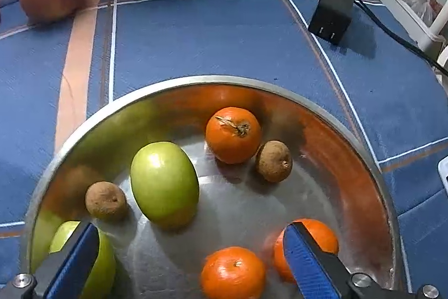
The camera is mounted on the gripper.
The physical width of the green fruit at (164, 177) comes out to 4cm.
